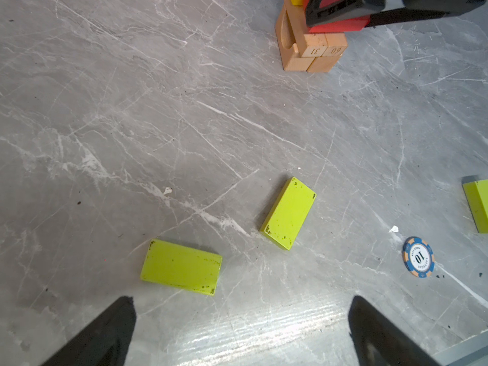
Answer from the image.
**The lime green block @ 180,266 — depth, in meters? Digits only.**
0.181

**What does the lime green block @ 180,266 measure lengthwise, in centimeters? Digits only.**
5.9

